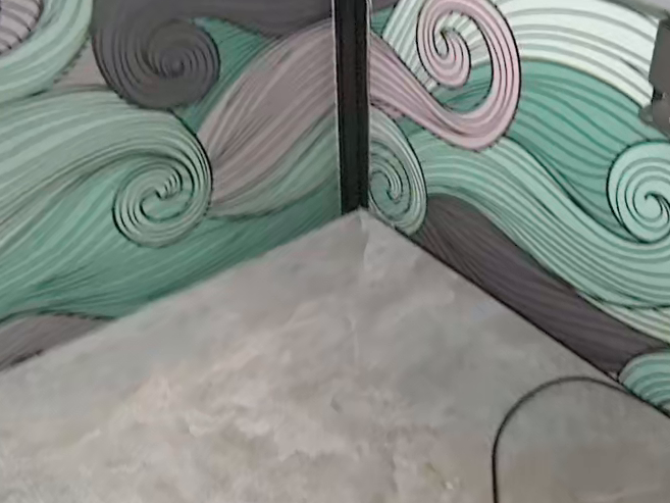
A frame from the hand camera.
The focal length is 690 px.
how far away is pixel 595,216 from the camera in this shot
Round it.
68 cm

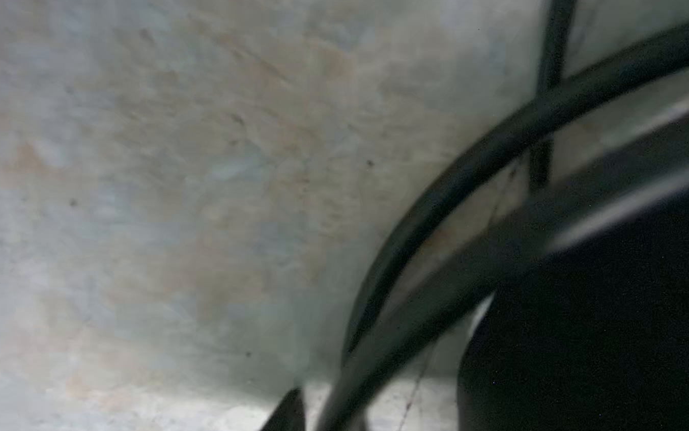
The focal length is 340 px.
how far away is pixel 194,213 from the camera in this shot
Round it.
8 cm

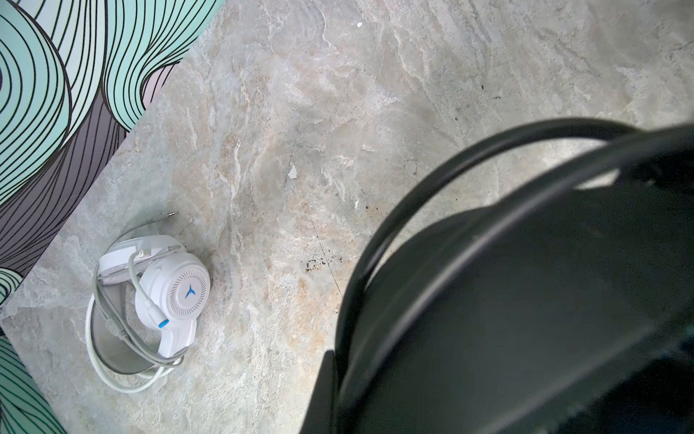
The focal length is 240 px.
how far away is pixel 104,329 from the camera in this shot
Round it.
38 cm

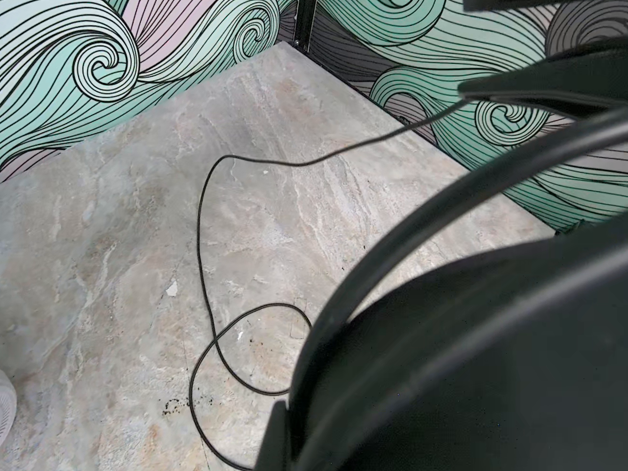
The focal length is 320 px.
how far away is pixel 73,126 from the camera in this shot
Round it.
53 cm

